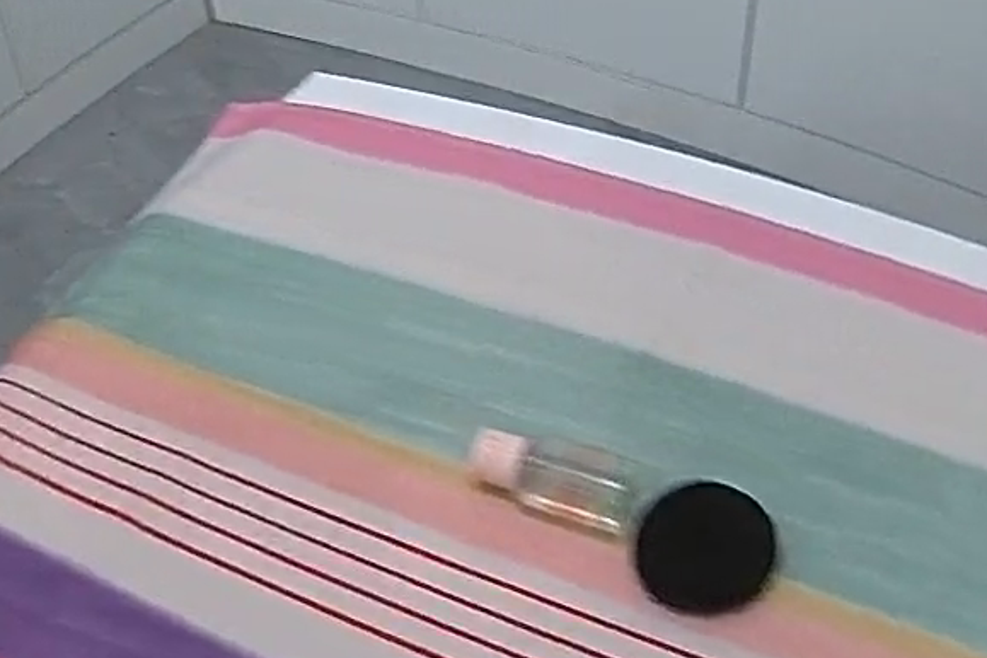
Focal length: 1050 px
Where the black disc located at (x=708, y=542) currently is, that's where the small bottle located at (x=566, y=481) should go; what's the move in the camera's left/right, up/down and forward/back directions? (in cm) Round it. 5 centimeters to the right, 2 centimeters down, 2 centimeters back
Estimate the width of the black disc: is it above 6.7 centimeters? nope
